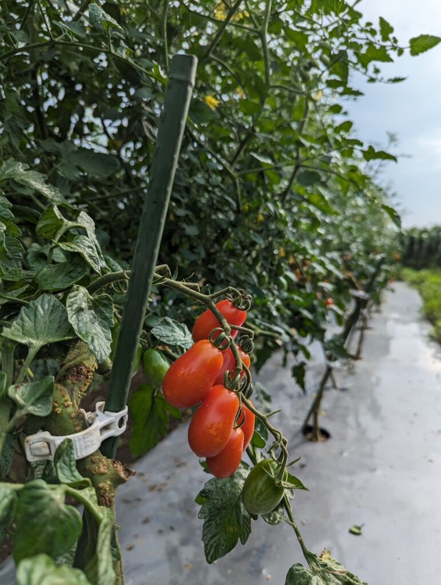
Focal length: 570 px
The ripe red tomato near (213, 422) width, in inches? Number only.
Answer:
1.0
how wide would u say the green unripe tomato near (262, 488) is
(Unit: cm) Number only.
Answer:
2.7
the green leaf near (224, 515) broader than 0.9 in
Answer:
yep
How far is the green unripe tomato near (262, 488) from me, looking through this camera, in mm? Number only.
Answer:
383
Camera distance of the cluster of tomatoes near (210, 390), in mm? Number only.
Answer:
358
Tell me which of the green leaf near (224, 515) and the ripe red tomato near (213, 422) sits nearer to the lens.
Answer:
ripe red tomato
